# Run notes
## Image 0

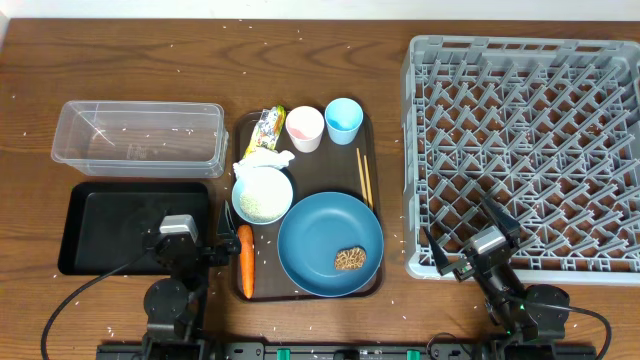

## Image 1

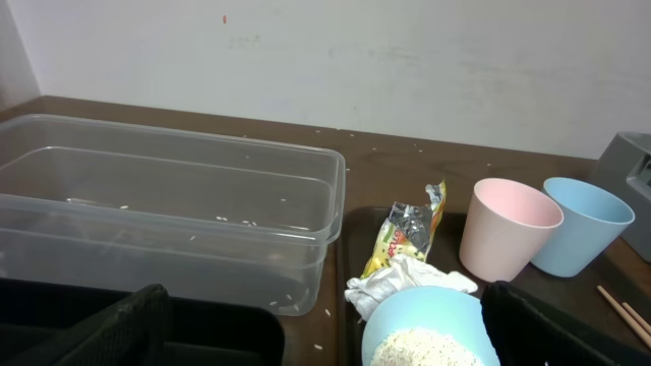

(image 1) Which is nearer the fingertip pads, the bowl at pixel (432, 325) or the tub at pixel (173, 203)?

The bowl

